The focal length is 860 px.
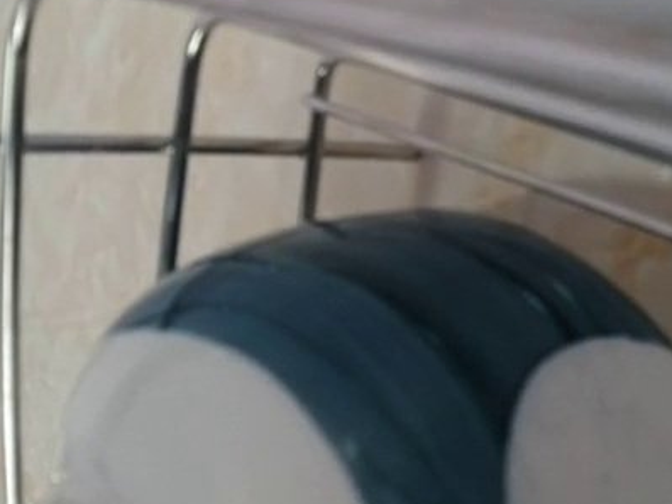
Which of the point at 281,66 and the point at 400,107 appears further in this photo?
the point at 281,66

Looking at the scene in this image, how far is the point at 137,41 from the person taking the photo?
26.0cm

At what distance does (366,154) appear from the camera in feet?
0.56

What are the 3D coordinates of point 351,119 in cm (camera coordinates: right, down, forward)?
(0.3, -2.8, 18.2)

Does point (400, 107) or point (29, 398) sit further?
point (29, 398)

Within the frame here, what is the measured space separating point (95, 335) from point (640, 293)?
218 mm

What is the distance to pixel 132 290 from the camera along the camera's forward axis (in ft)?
0.92

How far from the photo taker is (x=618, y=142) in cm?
13.7

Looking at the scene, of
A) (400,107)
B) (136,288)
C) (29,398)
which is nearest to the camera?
(400,107)

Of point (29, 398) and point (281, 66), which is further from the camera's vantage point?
point (29, 398)

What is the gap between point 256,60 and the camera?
0.700 feet

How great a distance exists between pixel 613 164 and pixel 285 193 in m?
0.09

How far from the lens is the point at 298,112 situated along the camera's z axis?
202mm

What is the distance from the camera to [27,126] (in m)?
0.34

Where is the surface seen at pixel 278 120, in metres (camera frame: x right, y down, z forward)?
(-0.014, -0.032, 0.209)

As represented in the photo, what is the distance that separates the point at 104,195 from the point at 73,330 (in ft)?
0.21

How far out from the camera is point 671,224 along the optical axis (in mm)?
132

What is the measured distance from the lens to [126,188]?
0.28 m

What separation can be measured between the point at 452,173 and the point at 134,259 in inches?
5.54

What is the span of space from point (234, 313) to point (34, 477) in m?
0.34

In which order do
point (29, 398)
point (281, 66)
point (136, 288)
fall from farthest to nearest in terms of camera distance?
point (29, 398)
point (136, 288)
point (281, 66)

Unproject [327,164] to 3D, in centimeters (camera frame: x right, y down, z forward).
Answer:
(-0.2, -2.0, 19.6)

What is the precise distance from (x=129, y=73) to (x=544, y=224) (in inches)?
6.40
